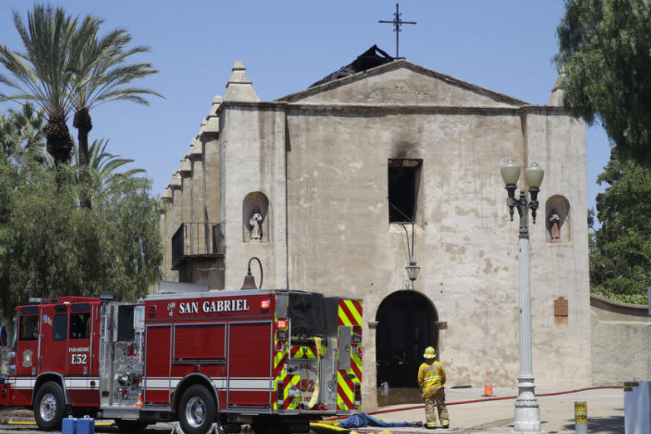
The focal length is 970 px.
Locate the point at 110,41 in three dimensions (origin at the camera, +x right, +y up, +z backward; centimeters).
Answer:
(-705, 576, -3186)

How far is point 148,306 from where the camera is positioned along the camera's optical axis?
62.5 feet

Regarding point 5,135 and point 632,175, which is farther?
point 632,175

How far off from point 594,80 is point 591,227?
50047mm

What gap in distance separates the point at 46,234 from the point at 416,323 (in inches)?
472

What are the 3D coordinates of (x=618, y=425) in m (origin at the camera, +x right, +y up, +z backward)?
(5.63, -4.00, -18.60)

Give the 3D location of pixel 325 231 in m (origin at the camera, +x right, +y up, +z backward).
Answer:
(0.00, -0.46, -30.37)

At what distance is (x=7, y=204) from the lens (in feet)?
90.1

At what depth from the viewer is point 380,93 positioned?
31.2m

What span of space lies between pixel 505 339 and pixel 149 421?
48.2 feet

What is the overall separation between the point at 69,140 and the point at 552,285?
1615 centimetres

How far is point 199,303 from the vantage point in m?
18.3

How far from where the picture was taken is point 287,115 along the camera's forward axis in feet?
101

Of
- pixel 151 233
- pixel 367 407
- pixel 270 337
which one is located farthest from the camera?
pixel 151 233

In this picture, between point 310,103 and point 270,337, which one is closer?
point 270,337

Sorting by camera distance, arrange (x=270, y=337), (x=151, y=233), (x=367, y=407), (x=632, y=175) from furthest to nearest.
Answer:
(x=632, y=175) → (x=151, y=233) → (x=367, y=407) → (x=270, y=337)

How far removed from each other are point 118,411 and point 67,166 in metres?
12.5

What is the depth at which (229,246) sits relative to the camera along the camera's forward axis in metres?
29.5

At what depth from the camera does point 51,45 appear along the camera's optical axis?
30.5m

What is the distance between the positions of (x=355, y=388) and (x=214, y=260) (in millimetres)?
12514

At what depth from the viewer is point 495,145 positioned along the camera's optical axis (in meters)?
31.3

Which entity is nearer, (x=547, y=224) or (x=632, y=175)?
(x=547, y=224)

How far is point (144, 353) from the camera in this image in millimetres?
19020
